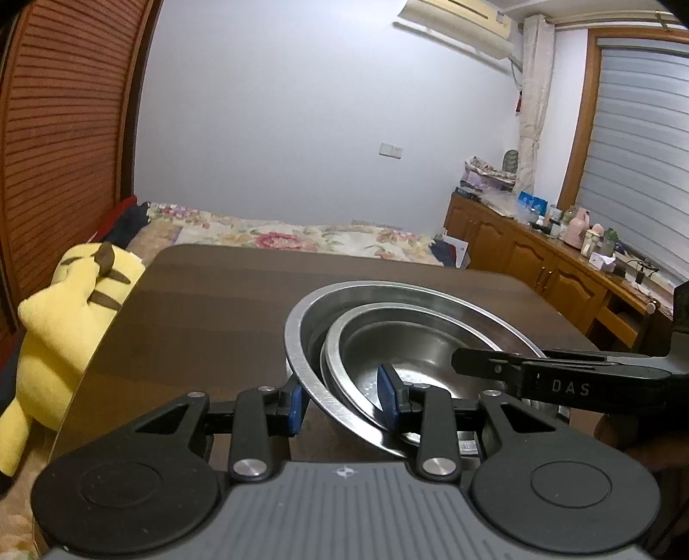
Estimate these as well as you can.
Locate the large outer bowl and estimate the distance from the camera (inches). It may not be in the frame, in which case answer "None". (302, 358), 5.6 inches
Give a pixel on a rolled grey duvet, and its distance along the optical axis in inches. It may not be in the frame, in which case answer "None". None
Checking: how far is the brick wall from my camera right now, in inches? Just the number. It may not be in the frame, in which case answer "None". None
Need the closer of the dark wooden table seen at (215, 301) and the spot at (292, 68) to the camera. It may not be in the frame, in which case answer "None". dark wooden table seen at (215, 301)
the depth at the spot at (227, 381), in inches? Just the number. 9.7
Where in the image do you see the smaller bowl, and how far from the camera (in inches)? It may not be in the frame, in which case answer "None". (414, 349), 8.9 inches
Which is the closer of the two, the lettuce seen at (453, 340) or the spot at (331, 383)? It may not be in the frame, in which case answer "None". None
